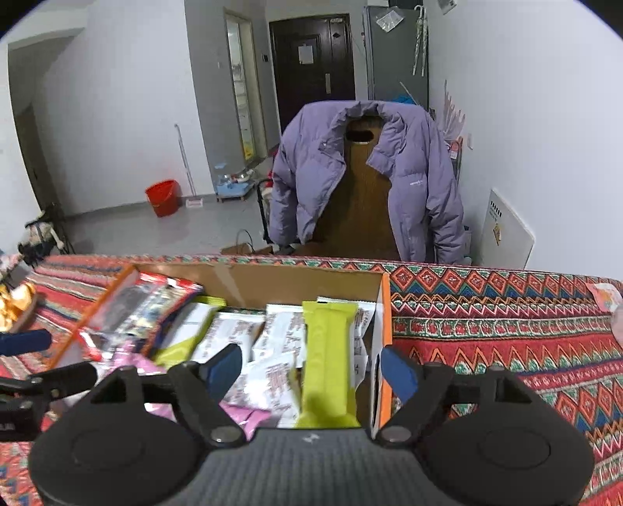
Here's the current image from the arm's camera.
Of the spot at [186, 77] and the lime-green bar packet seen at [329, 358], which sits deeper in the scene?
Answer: The spot at [186, 77]
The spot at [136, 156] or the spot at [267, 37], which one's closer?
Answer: The spot at [136, 156]
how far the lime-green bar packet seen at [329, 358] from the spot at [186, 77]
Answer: 2.64 m
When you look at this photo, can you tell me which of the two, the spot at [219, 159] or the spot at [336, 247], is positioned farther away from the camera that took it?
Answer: The spot at [219, 159]
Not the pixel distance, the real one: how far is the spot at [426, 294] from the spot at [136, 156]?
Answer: 3.08 m
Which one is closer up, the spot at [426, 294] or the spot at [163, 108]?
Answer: The spot at [426, 294]
